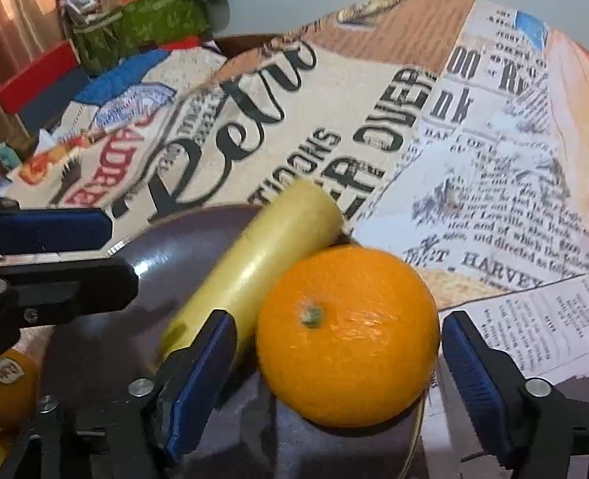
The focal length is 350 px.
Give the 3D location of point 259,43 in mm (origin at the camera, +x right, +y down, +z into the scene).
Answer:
(-96, -473, 762)

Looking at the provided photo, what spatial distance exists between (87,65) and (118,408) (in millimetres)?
1827

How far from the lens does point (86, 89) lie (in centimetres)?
78.2

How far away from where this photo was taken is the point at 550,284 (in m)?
0.151

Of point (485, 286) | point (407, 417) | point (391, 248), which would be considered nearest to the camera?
point (407, 417)

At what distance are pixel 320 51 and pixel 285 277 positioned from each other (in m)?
0.314

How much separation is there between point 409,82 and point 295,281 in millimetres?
264

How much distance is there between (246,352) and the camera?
15.0 centimetres

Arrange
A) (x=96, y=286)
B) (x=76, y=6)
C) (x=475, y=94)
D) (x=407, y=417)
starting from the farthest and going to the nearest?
(x=76, y=6) > (x=475, y=94) > (x=407, y=417) > (x=96, y=286)

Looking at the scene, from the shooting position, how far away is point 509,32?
0.322 m

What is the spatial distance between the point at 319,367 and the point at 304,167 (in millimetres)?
181

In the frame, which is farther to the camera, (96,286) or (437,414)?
(437,414)

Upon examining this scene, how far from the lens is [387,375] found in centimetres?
9.7

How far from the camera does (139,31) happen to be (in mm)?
1152

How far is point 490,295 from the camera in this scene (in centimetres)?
15.2

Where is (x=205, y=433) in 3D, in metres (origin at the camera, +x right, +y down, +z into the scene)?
(-0.043, 0.087, 0.139)

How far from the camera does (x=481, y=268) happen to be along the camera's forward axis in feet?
0.535

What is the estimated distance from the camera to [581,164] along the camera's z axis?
20.6 centimetres

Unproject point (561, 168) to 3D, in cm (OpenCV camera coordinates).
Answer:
(20.0, -5.3, 20.7)

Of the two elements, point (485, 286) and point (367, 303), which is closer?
point (367, 303)

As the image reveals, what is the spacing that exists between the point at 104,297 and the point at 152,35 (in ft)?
4.893

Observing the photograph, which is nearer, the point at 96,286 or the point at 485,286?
the point at 96,286

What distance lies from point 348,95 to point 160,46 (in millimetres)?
946
